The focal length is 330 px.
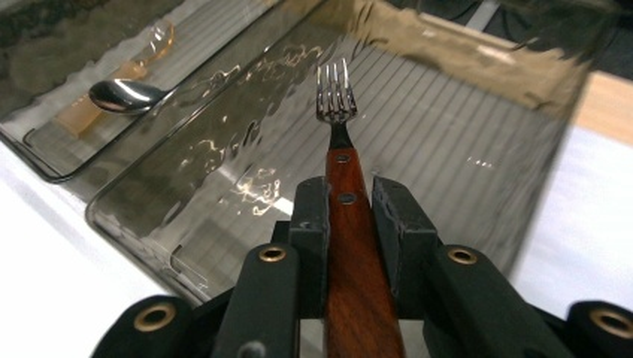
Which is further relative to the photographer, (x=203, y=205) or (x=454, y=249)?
(x=203, y=205)

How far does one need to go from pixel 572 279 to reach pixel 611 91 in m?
0.158

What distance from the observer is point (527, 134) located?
0.767 ft

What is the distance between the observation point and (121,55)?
0.964 feet

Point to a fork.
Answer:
(339, 112)

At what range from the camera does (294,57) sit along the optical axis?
0.223m

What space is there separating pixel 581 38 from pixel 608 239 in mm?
131

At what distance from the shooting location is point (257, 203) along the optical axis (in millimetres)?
218

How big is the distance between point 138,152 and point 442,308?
15.4 cm

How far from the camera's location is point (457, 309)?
0.057 m

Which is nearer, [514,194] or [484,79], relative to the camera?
[514,194]

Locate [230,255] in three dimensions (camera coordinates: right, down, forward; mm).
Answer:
(-53, 47, 202)

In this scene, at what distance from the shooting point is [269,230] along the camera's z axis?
0.684ft

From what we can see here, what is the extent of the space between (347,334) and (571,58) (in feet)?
0.832

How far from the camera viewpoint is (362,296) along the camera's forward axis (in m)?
0.074

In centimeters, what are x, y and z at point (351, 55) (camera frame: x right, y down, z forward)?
(3.1, -10.8, 28.0)

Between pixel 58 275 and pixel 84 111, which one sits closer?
pixel 58 275

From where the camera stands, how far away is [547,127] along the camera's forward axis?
0.745 feet
